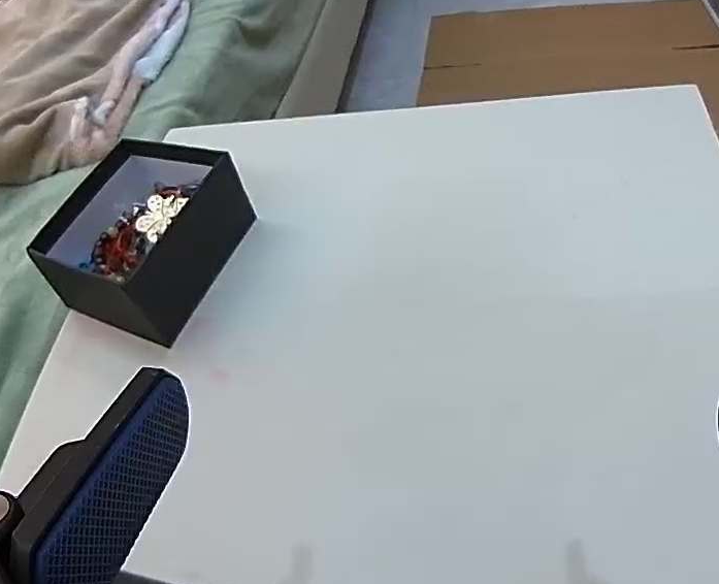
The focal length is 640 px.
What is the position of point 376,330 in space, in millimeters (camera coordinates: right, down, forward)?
(9, 22, 354)

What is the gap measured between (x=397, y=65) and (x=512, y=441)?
1.207 metres

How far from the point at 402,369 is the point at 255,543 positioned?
0.119 meters

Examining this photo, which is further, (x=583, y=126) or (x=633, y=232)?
(x=583, y=126)

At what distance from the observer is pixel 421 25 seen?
4.759 ft

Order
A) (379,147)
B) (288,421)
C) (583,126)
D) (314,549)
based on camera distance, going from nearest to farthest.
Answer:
(314,549)
(288,421)
(583,126)
(379,147)

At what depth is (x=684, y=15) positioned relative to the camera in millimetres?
1232

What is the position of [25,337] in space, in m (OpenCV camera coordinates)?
(-0.247, 0.042, 0.423)

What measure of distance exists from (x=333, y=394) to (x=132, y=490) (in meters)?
0.243

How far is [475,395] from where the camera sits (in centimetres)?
31.3

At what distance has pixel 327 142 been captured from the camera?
47.5cm

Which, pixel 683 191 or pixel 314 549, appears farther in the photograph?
pixel 683 191

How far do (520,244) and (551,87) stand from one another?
3.062ft

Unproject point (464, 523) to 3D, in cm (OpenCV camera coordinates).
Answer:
(4.4, 10.5, 27.1)

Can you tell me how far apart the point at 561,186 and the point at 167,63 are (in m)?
0.472

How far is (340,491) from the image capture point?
297 millimetres

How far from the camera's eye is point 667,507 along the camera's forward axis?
0.245 m

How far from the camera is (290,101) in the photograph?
0.878 metres

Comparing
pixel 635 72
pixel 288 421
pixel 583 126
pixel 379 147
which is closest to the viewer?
pixel 288 421

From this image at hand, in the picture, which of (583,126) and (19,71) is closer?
(583,126)

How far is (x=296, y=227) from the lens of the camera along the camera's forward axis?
16.68 inches

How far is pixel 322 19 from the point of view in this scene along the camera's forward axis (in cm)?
103.3

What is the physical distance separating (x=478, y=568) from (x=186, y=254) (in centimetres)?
24.3
